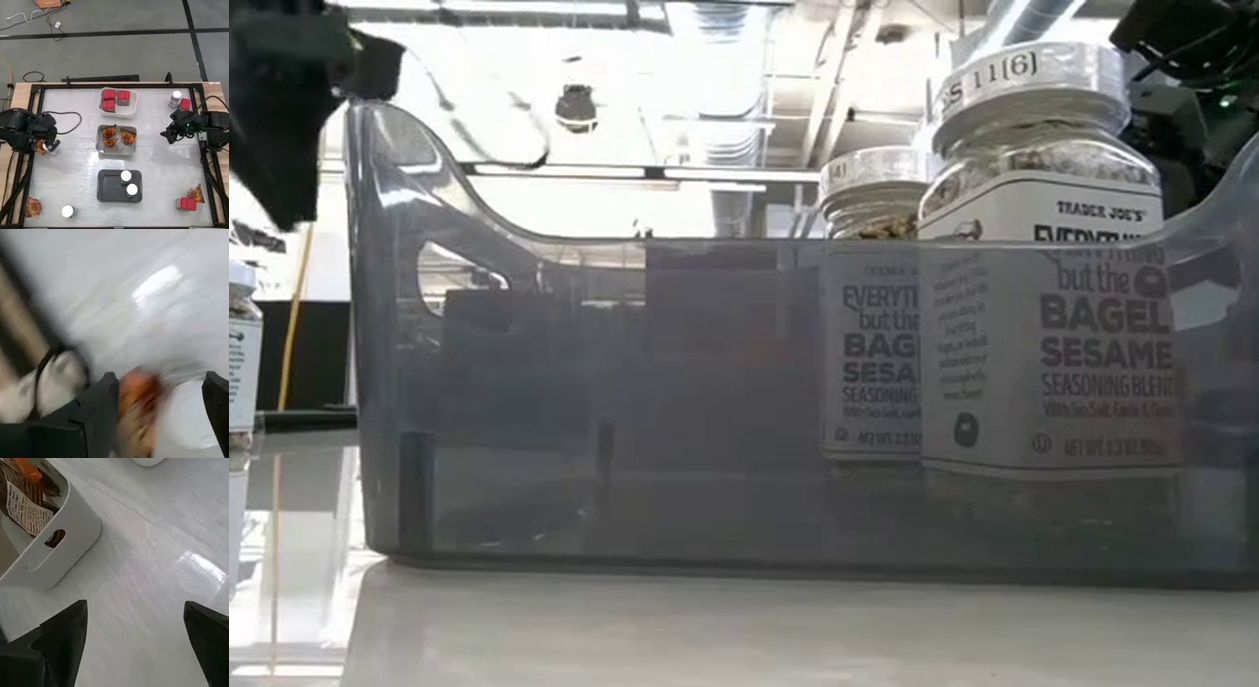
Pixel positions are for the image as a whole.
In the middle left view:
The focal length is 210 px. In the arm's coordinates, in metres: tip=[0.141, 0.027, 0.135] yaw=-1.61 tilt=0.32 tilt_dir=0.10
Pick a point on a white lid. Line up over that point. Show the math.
White lid: pixel (186, 418)
Spot straight below the gripper: (155, 359)
Gap right in the picture ≈ 0.019 m
Gap up in the picture ≈ -0.030 m
Picture right, in the arm's axes = (cos(yaw), sin(yaw)) = (cos(-1.61), sin(-1.61)) = (-0.039, -0.999)
Picture up, in the arm's axes = (-sin(yaw), cos(yaw)) = (0.999, -0.039)
Move = gap right × picture right + gap up × picture up = 0.019 × (-0.039, -0.999) + (-0.030) × (0.999, -0.039) = (-0.031, -0.018) m
Target = tip + move = (0.141, 0.027) + (-0.031, -0.018) = (0.110, 0.009) m
Distance to move = √((-0.031)² + (-0.018)²) = 0.036 m
Lined up to begin with (within 0.02 m)? 0.036 ≥ 0.02, so no
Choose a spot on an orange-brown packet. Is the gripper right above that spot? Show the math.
Orange-brown packet: pixel (138, 402)
Spot straight below the gripper: (155, 359)
Gap right in the picture ≈ -0.015 m
Gap up in the picture ≈ -0.030 m
Picture right, in the arm's axes = (cos(yaw), sin(yaw)) = (cos(-1.61), sin(-1.61)) = (-0.039, -0.999)
Picture up, in the arm's axes = (-sin(yaw), cos(yaw)) = (0.999, -0.039)
Move = gap right × picture right + gap up × picture up = -0.015 × (-0.039, -0.999) + (-0.030) × (0.999, -0.039) = (-0.029, 0.016) m
Target = tip + move = (0.141, 0.027) + (-0.029, 0.016) = (0.112, 0.043) m
Distance to move = √((-0.029)² + 0.016²) = 0.033 m
Lined up (within 0.02 m)? 0.033 ≥ 0.02, so no
